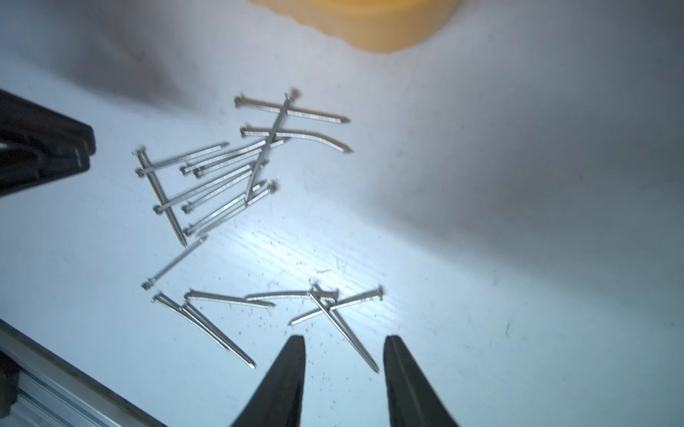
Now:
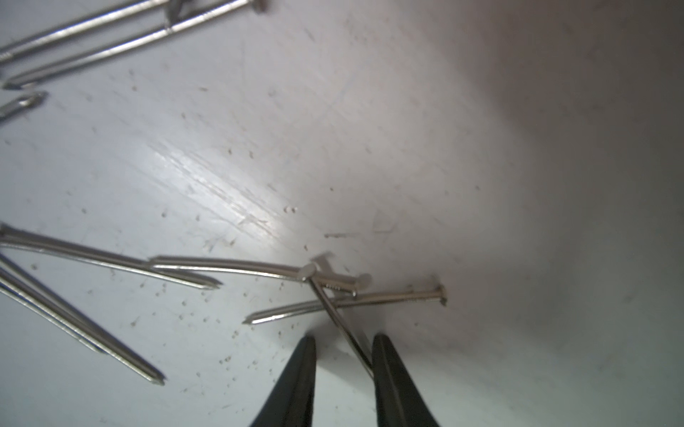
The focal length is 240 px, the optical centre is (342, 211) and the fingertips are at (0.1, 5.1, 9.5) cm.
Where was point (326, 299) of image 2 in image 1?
[322, 305]
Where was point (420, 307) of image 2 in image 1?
[372, 304]
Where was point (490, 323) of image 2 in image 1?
[414, 308]
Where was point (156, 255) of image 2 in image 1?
[247, 294]
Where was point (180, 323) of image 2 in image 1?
[260, 329]
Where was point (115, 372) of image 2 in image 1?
[233, 362]
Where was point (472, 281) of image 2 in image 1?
[394, 284]
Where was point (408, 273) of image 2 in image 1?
[360, 285]
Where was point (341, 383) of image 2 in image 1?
[345, 361]
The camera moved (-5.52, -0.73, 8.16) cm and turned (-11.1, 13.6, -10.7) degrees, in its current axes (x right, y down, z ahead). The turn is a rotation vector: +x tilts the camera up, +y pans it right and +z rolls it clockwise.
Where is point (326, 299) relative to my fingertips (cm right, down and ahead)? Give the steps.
Match in image 1: (322, 305)
Lens distortion: small
Corrected for the turn = (322, 305) rotated by (11.1, -13.6, 10.7) degrees = (252, 248)
Parallax in x = 252 − 326 = -74 px
Pixels from centre = 252 − 342 = -90 px
Depth = (focal length × move right − pixels from centre × move ahead) ÷ parallax = (240 × (-5.52) − (-90) × 8.16) ÷ (-74) = (-1324.8 − (-734.4)) ÷ (-74) = -590.4 ÷ (-74) = 8.0 cm
Right of the camera ≈ -0.5 cm
Down from the camera ≈ 2.7 cm
From the fingertips = (right, down, depth) − fingertips = (-0.5, 2.7, 8.0) − (0.1, 5.1, 9.5) = (-0.6, -2.4, -1.5) cm
Between the fingers? no
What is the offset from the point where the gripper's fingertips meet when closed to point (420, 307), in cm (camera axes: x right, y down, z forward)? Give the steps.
Match in image 1: (372, 304)
Lens distortion: small
Corrected for the turn = (372, 304) rotated by (11.1, -13.6, 10.7) degrees = (302, 253)
Parallax in x = 302 − 420 = -118 px
Pixels from centre = 302 − 342 = -40 px
Depth = (focal length × move right − pixels from centre × move ahead) ÷ parallax = (240 × (-5.52) − (-40) × 8.16) ÷ (-118) = (-1324.8 − (-326.4)) ÷ (-118) = -998.4 ÷ (-118) = 8.5 cm
Right of the camera ≈ 2.7 cm
Down from the camera ≈ 3.2 cm
From the fingertips = (right, down, depth) − fingertips = (2.7, 3.2, 8.5) − (0.1, 5.1, 9.5) = (2.6, -1.9, -1.0) cm
Between the fingers? no
